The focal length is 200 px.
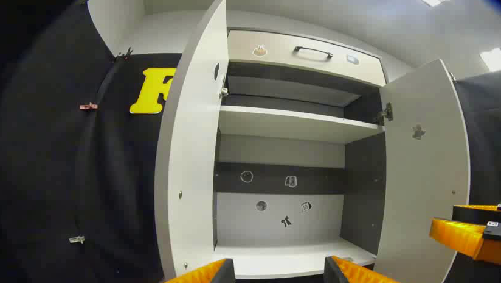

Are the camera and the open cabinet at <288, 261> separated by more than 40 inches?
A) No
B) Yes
A) No
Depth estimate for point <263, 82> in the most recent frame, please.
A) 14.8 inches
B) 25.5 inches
B) 25.5 inches
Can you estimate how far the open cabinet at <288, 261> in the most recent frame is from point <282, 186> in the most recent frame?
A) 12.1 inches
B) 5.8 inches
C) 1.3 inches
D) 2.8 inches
A) 12.1 inches
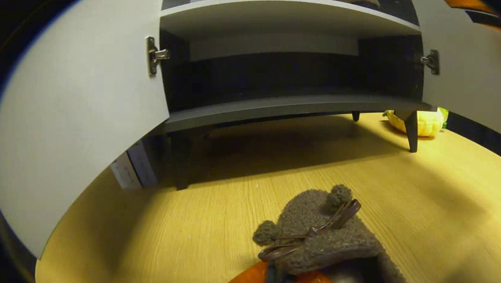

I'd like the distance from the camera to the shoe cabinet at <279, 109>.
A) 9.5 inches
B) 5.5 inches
A) 9.5 inches
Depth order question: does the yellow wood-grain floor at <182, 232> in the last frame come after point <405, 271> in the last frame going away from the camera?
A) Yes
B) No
A) Yes
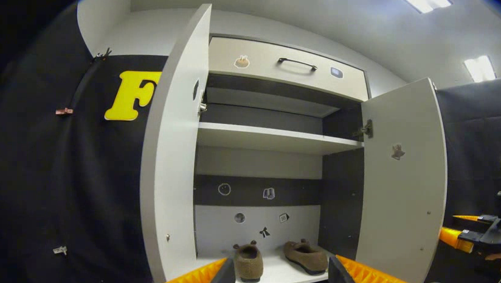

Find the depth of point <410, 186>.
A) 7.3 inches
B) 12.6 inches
B) 12.6 inches
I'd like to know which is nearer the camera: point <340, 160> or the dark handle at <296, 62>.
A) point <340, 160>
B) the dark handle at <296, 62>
B) the dark handle at <296, 62>
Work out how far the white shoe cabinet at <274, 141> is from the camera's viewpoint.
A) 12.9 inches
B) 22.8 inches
B) 22.8 inches
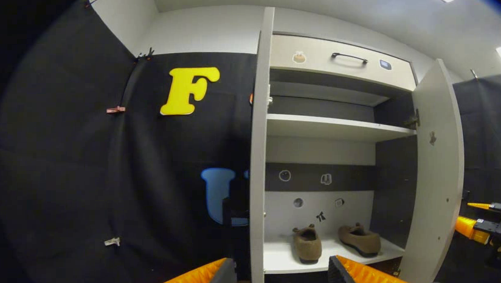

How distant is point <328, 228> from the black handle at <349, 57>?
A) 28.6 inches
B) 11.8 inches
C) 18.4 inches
A) 28.6 inches
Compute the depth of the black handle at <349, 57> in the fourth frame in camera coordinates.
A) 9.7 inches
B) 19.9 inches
B) 19.9 inches
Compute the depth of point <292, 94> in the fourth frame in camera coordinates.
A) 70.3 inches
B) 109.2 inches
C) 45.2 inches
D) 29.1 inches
D) 29.1 inches
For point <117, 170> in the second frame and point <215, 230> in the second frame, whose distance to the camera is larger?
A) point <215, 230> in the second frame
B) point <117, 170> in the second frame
B) point <117, 170> in the second frame
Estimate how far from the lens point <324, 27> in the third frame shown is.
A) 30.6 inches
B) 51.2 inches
B) 51.2 inches
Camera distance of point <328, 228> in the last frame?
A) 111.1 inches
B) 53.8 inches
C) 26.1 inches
C) 26.1 inches
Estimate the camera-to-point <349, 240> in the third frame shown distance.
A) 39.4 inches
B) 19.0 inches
B) 19.0 inches
